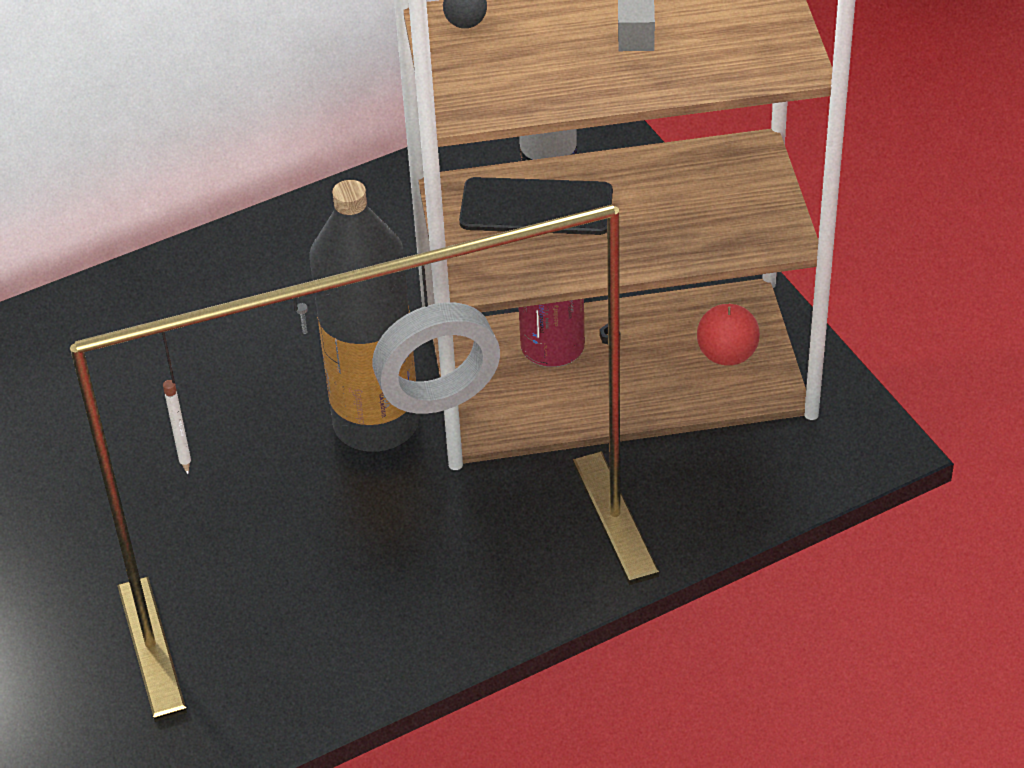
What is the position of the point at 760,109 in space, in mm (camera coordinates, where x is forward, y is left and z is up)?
(3694, -391, 432)

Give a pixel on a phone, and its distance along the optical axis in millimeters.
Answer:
(531, 203), 2245 millimeters

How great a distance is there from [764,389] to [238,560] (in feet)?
1.815

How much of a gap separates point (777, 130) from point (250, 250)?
0.601 meters

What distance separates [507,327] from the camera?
2.435m

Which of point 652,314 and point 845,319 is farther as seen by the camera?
point 845,319

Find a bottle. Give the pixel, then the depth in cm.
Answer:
[360, 321], 220.3 cm

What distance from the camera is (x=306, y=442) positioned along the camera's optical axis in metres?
2.350

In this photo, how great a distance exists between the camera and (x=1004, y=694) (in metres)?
2.924

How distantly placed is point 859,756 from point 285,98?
3.472ft

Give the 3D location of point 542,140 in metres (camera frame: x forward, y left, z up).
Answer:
(2.431, -0.032, 0.252)

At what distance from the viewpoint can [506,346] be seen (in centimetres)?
241.7

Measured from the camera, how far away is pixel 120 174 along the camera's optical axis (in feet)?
8.466

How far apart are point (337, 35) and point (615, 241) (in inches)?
28.61

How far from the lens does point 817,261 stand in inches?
86.29

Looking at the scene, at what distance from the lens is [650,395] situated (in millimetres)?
2363

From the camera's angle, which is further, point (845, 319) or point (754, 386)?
point (845, 319)

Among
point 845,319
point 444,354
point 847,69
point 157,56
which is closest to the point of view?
point 847,69

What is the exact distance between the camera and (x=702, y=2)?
2.124 meters
